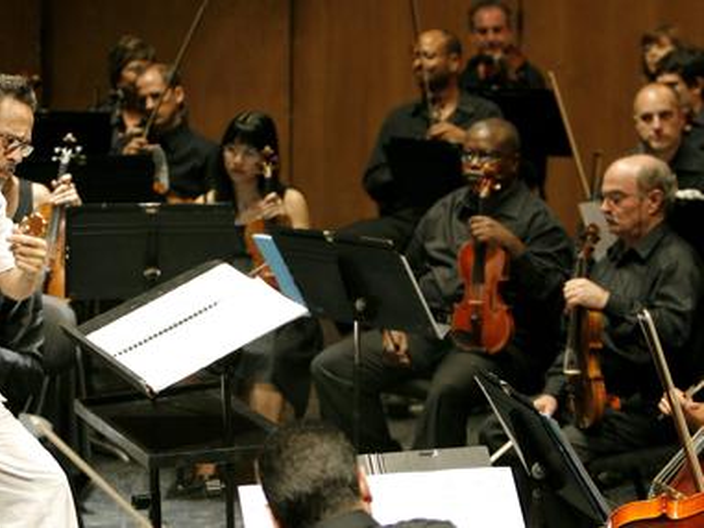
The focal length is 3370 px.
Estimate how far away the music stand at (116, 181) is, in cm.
1286.7
